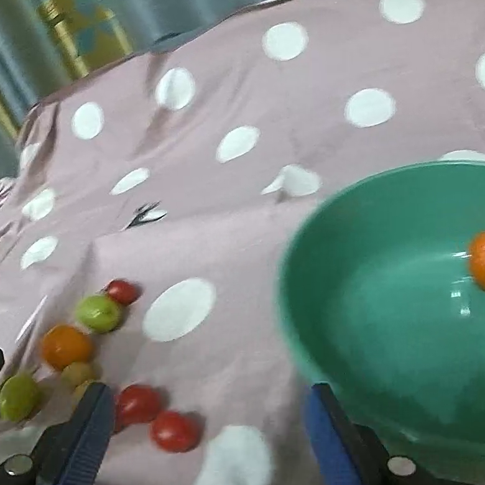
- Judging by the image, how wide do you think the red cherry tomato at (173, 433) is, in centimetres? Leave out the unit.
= 3.0
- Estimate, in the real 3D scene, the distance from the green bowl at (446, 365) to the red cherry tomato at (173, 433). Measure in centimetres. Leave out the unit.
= 17.5
